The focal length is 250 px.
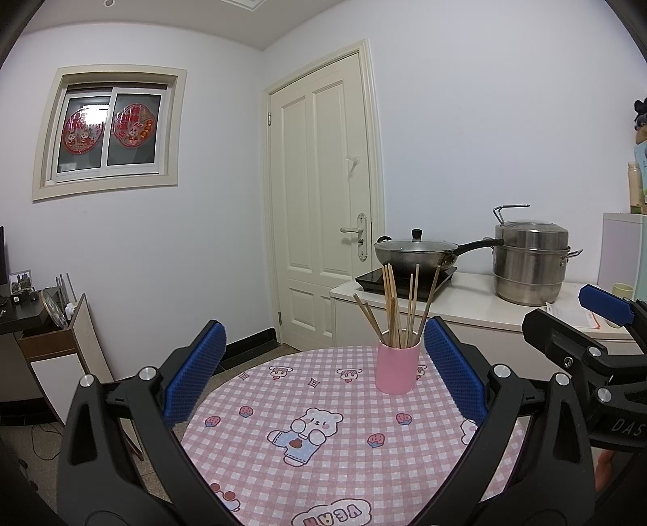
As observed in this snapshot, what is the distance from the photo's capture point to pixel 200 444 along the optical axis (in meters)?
0.266

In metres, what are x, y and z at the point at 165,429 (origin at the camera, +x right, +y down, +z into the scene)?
(-0.045, 0.050, 0.045)

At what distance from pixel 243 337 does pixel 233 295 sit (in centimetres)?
35.6

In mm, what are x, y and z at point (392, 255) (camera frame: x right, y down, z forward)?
(223, 20, 807)

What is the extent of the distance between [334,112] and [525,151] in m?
1.052

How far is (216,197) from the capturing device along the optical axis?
5.163ft

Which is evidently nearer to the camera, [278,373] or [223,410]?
[223,410]

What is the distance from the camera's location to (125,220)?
1.119 meters

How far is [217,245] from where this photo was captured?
1608 mm

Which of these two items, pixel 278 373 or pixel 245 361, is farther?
pixel 245 361

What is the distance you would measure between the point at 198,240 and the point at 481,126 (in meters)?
1.714

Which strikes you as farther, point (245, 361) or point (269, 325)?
point (269, 325)

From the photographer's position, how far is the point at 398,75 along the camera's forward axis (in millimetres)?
1022

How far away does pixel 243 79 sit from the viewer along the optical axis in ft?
5.183

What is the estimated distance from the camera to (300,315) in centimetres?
175.7

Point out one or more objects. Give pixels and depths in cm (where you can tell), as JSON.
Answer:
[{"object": "bench", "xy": [323, 465]}, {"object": "pink cup", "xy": [397, 367], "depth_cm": 39.4}]

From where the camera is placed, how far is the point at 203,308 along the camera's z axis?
154.1 cm

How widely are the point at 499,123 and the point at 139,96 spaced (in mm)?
2070
